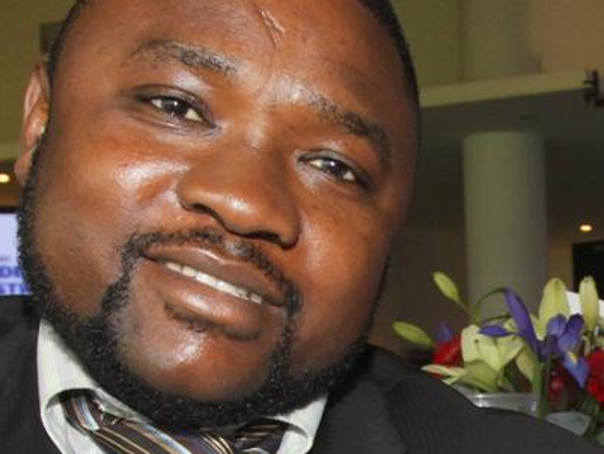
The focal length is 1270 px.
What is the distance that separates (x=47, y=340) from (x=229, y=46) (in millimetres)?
322

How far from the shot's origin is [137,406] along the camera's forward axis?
1.04 m

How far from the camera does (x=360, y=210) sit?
1.09m

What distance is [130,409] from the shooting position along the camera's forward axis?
1086 mm

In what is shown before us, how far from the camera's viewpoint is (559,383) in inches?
73.9

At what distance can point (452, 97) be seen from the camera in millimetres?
7179

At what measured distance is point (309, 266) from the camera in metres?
1.04

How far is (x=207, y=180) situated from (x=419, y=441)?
379 millimetres

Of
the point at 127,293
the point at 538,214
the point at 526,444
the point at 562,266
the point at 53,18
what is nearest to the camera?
the point at 127,293

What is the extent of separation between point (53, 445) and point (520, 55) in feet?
21.9

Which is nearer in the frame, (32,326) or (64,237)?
(64,237)

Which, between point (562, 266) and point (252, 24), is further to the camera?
point (562, 266)

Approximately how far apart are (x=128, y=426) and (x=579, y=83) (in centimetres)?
612

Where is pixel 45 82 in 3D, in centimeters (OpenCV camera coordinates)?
(-24, -13, 117)

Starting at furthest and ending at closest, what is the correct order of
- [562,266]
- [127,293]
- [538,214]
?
[562,266]
[538,214]
[127,293]

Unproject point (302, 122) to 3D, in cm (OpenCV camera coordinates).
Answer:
(0, -9, 105)

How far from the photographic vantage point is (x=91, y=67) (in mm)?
1084

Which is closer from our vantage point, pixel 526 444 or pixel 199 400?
pixel 199 400

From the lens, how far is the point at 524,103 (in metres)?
7.21

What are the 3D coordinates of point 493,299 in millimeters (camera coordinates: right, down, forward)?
(1126, 426, 7561)

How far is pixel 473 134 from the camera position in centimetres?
805

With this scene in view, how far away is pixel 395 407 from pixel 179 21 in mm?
468

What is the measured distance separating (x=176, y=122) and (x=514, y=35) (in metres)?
6.66
